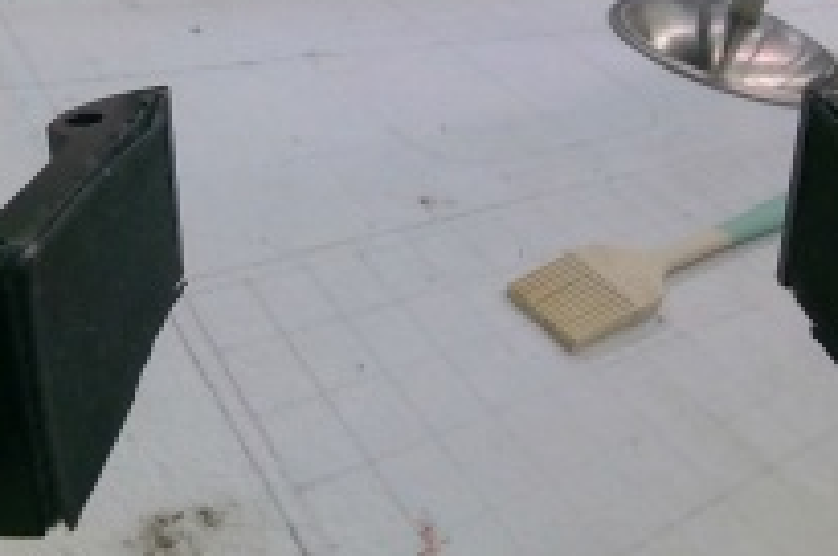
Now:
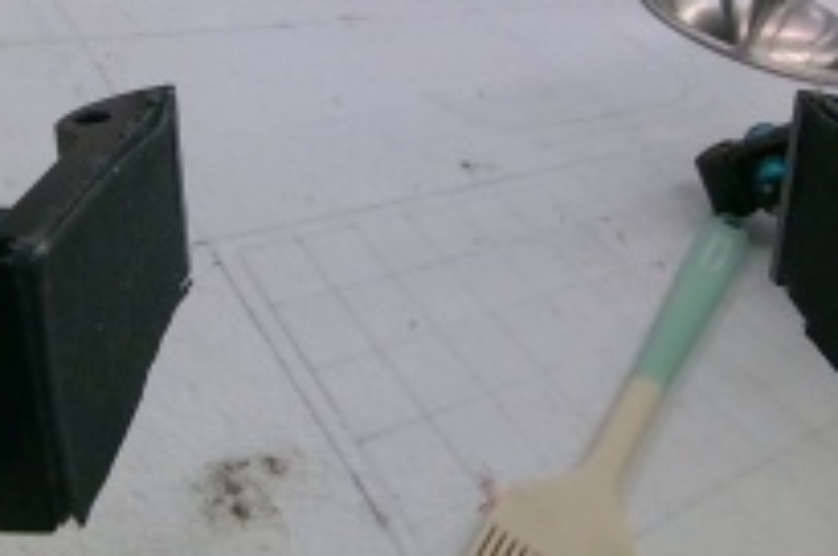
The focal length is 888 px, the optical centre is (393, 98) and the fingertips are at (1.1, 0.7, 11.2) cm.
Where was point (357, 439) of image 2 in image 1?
[297, 487]
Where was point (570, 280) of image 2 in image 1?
[525, 316]
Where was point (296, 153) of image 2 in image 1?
[252, 193]
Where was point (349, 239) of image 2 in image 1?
[300, 280]
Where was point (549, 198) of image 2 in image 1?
[509, 232]
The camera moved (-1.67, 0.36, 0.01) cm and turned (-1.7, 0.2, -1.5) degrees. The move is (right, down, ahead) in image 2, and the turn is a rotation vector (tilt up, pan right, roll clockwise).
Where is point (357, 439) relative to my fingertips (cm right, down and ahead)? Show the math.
In image 1: (297, 487)
Lens distortion: small
With the camera's turn undone = (297, 487) rotated by (1.7, -0.2, 1.5) degrees = (285, 454)
Parallax in x = 285 - 357 = -72 px
Pixels from centre = 285 - 393 = -108 px
Depth = (focal length * move right - pixels from centre * move ahead) / parallax = (888 * (-1.67) - (-108) * 0.01) / (-72) = (-1482.96 - (-1.08)) / (-72) = -1481.88 / (-72) = 20.6 cm
Right of the camera = (x - centre x) * depth / focal length = (357 - 393) * 20.6 / 888 = -0.8 cm
Down from the camera = (y - centre y) * depth / focal length = (439 - 98) * 20.6 / 888 = 7.9 cm
Offset = (right, down, depth) - fingertips = (-0.8, 7.9, 20.6) - (1.1, 0.7, 11.2) = (-1.9, 7.2, 9.4) cm
Between the fingers? no
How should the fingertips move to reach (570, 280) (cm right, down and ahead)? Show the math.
In image 1: (525, 316)
Lens distortion: small
With the camera's turn undone = (525, 316) rotated by (1.7, -0.2, 1.5) degrees = (516, 291)
Parallax in x = 516 - 570 = -54 px
Pixels from centre = 516 - 393 = 123 px
Depth = (focal length * move right - pixels from centre * move ahead) / parallax = (888 * (-1.67) - 123 * 0.01) / (-54) = (-1482.96 - 1.23) / (-54) = -1484.19 / (-54) = 27.5 cm
Right of the camera = (x - centre x) * depth / focal length = (570 - 393) * 27.5 / 888 = 5.5 cm
Down from the camera = (y - centre y) * depth / focal length = (280 - 98) * 27.5 / 888 = 5.6 cm
Offset = (right, down, depth) - fingertips = (5.5, 5.6, 27.5) - (1.1, 0.7, 11.2) = (4.4, 4.9, 16.3) cm
Between the fingers? no
